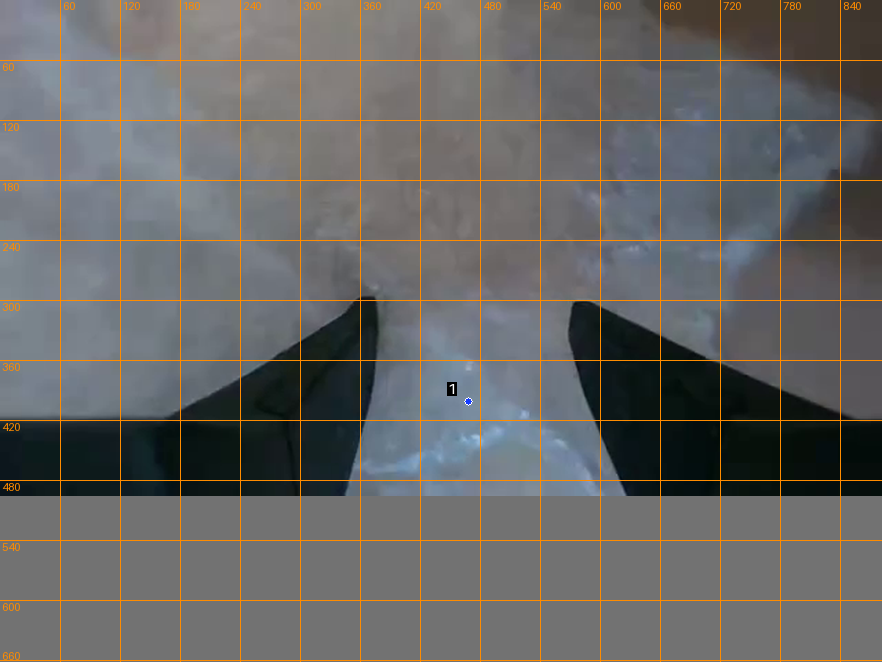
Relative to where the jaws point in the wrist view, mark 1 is 16 mm down.
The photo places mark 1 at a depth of 106 mm.
